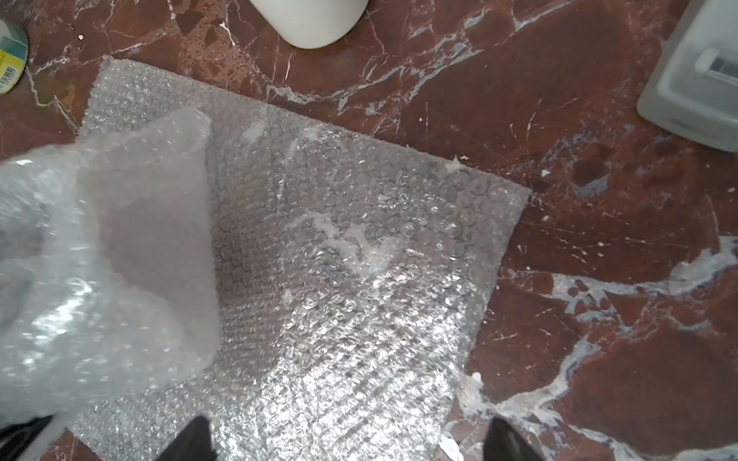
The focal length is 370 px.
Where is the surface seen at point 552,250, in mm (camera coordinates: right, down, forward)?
(104, 11, 222)

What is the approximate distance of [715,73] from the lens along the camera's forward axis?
0.567 ft

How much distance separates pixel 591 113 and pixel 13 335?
30.5cm

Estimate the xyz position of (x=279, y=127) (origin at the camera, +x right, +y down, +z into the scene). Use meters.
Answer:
(-0.070, -0.074, 0.283)

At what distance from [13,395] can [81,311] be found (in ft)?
0.153

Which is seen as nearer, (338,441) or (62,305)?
(62,305)

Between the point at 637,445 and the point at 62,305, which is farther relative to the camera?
the point at 637,445

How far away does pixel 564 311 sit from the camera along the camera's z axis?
0.217 m

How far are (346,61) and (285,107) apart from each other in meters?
0.057

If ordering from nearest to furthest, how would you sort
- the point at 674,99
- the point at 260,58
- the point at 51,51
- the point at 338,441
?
the point at 674,99, the point at 338,441, the point at 260,58, the point at 51,51

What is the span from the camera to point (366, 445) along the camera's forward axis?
241 mm

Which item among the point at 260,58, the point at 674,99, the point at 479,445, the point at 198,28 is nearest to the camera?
the point at 674,99

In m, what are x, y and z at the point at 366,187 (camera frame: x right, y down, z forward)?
(-0.003, -0.028, 0.258)

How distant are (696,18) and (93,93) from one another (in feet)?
1.515

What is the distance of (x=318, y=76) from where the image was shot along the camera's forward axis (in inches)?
10.94

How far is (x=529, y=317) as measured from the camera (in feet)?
0.728

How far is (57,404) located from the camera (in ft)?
0.541

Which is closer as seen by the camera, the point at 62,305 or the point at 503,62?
the point at 62,305

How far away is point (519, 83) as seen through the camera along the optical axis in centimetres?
23.6

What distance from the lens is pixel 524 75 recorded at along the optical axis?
0.773 feet

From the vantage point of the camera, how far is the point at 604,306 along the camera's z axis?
212mm

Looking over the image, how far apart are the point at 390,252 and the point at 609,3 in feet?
0.618

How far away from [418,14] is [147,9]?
10.47 inches
